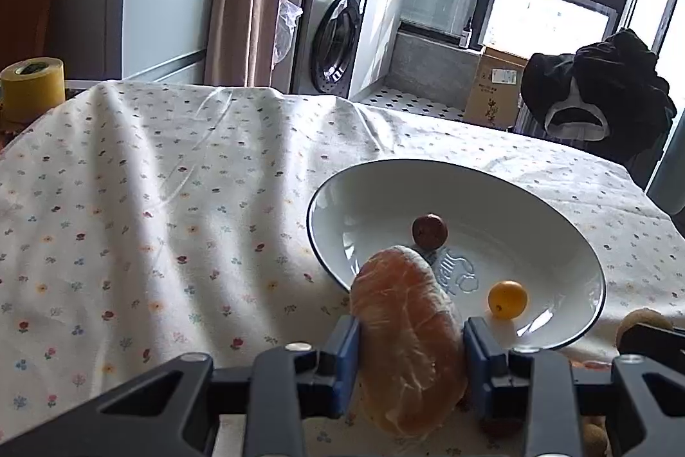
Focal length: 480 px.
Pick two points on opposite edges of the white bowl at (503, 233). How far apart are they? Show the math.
Actual size ≈ 20.5 cm
Opposite edges: (313, 195), (604, 296)
Size in pixels = √((604 - 313)² + (296 - 195)²) = 308 px
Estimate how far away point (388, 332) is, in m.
0.132
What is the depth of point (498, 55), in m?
2.499
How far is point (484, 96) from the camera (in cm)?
249.3
